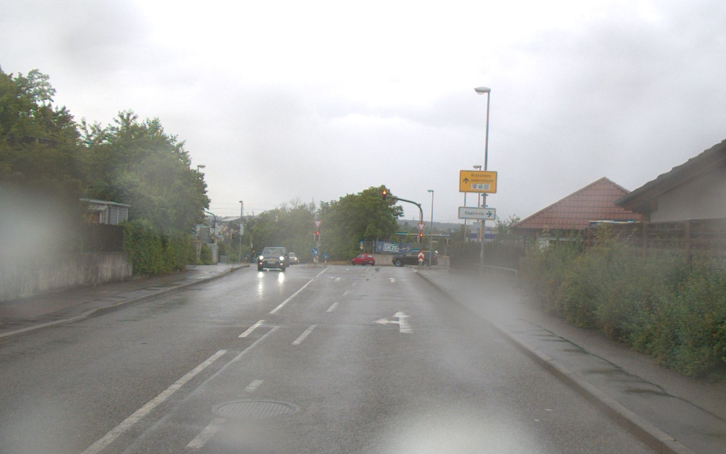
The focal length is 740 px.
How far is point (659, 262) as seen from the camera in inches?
467

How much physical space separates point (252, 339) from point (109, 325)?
3405 millimetres

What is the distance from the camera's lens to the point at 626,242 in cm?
1312

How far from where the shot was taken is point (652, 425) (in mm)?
5856

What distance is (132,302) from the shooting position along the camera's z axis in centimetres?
1851

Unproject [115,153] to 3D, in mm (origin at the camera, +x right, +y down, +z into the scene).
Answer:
(-14842, -4220, 45706)

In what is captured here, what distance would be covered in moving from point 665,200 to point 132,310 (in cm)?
1186

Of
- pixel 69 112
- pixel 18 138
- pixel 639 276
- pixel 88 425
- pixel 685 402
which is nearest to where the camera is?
pixel 88 425

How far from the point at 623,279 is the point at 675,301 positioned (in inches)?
75.1

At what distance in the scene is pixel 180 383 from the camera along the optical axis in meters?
8.02

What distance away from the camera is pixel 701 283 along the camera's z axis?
32.3 feet

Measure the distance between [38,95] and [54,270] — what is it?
31.2 metres

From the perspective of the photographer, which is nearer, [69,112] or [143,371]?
[143,371]

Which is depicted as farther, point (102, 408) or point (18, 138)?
point (18, 138)

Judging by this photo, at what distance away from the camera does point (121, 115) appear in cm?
4941

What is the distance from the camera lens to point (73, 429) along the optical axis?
5996 mm

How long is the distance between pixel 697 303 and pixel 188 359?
632 centimetres

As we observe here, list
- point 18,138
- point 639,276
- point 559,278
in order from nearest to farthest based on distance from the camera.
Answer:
point 639,276, point 559,278, point 18,138

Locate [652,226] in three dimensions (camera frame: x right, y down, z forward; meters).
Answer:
(5.35, -0.01, 13.49)

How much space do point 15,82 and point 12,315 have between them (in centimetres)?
3805

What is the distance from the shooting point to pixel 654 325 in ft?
31.1

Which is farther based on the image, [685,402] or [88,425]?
[685,402]

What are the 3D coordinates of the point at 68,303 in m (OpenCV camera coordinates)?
(-6.45, 1.62, 16.66)
